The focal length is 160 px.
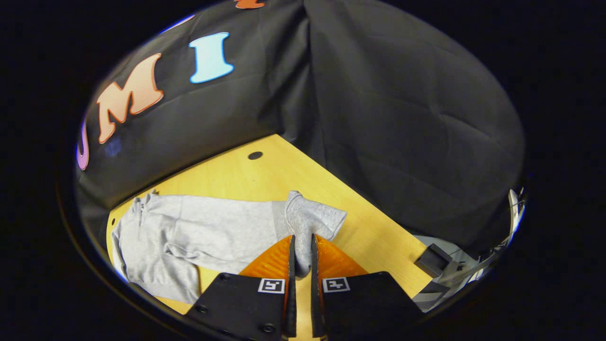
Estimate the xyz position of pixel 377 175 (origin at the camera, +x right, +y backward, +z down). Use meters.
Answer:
(0.303, -0.572, 0.008)

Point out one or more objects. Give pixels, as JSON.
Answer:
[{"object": "table", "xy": [265, 178]}]

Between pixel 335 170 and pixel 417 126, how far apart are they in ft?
1.44

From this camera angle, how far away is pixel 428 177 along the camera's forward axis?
0.42 metres

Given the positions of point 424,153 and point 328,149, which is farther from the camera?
point 328,149

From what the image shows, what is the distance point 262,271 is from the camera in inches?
3.09

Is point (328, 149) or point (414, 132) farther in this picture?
point (328, 149)

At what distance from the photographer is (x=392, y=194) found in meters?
0.55

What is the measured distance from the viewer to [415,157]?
0.43m

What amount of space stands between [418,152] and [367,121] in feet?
0.77

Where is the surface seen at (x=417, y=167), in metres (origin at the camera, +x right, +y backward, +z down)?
(0.417, -0.440, -0.028)

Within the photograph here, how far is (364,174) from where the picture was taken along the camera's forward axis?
0.61 m

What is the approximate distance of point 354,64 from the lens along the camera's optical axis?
417 mm

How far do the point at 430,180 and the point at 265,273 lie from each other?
601mm

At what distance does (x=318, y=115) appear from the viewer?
2.085ft

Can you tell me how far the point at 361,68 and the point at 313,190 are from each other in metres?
0.55

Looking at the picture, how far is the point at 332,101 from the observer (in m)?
0.56

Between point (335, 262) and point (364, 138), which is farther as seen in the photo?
point (364, 138)
